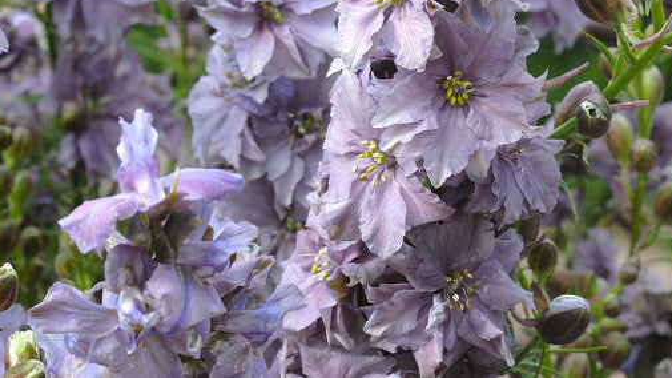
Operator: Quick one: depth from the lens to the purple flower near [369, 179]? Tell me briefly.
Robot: Somewhere near 399 mm.
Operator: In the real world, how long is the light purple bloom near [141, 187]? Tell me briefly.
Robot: 35 mm or so.
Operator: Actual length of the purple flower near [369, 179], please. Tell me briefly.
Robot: 38 mm, roughly.
